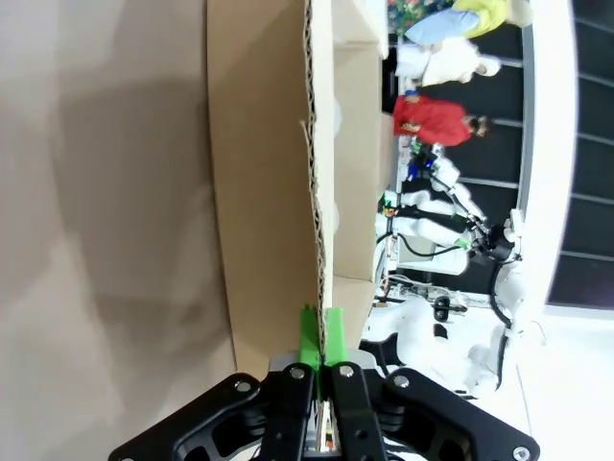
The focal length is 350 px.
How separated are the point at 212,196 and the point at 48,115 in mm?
157

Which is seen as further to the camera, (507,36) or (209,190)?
(507,36)

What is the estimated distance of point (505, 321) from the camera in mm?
846

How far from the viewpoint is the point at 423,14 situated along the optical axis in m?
1.505

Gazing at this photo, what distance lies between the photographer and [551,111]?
11.504 feet

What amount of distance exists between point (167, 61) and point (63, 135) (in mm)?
93

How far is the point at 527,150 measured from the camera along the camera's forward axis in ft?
12.832

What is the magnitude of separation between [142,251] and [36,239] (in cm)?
7.8

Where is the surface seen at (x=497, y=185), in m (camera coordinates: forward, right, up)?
(4.356, 2.680, 0.701)

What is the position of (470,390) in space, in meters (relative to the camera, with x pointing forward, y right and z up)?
(1.031, 0.567, -0.534)

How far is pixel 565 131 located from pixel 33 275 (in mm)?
5095

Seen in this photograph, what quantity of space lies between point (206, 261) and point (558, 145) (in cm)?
493.3

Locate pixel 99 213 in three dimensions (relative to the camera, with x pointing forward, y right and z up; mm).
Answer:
(164, -111, 12)

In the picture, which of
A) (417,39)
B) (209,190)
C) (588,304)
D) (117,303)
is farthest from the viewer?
(588,304)

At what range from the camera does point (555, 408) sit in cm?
276.4

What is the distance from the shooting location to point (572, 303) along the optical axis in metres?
4.316

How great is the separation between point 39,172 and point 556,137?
502.9cm

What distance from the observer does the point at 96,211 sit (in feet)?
0.531

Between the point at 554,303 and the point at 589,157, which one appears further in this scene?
the point at 554,303

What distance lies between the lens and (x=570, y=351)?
354.8cm

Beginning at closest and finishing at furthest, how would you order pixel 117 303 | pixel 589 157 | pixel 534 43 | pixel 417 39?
pixel 117 303 < pixel 417 39 < pixel 534 43 < pixel 589 157

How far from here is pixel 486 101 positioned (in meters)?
3.968
